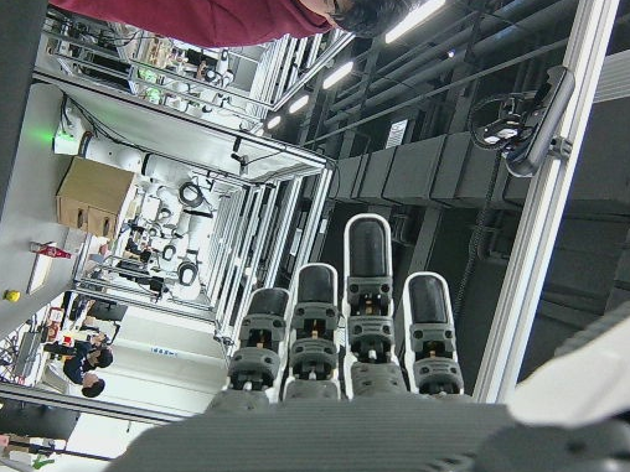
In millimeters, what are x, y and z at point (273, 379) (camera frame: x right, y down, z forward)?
(-15, 50, 200)

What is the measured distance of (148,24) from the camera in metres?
1.07

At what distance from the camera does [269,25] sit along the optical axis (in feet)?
3.57

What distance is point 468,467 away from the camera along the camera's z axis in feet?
0.33

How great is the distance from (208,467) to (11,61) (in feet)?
2.21

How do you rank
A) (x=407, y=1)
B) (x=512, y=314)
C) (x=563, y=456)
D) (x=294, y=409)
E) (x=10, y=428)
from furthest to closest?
(x=10, y=428), (x=407, y=1), (x=512, y=314), (x=294, y=409), (x=563, y=456)

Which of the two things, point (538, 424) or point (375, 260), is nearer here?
point (538, 424)

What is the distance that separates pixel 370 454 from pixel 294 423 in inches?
0.65

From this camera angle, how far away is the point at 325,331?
228 millimetres

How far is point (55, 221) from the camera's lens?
2861mm

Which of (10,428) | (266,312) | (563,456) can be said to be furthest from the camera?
(10,428)

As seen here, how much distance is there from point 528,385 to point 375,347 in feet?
0.39

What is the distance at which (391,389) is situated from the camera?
0.18 metres

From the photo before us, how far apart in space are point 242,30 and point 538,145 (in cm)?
67.2

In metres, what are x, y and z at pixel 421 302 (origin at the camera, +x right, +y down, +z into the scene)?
(0.043, 0.027, 0.231)

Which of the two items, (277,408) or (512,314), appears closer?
(277,408)

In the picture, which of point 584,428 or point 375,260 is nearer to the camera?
point 584,428

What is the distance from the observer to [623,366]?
10.2 cm

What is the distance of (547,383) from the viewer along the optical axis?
10.7 cm

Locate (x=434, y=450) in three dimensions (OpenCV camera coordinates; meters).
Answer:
(0.023, 0.040, 0.108)

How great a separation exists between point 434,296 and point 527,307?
0.51 m

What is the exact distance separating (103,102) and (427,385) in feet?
7.71

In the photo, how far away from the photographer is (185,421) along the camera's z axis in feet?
0.38
